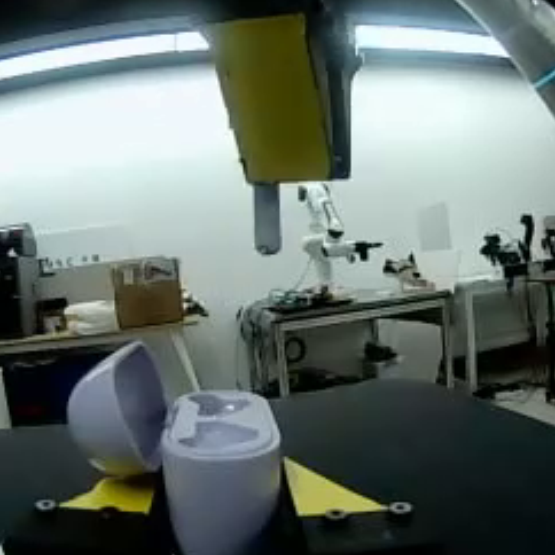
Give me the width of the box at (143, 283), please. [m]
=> Roughly 0.33 m.
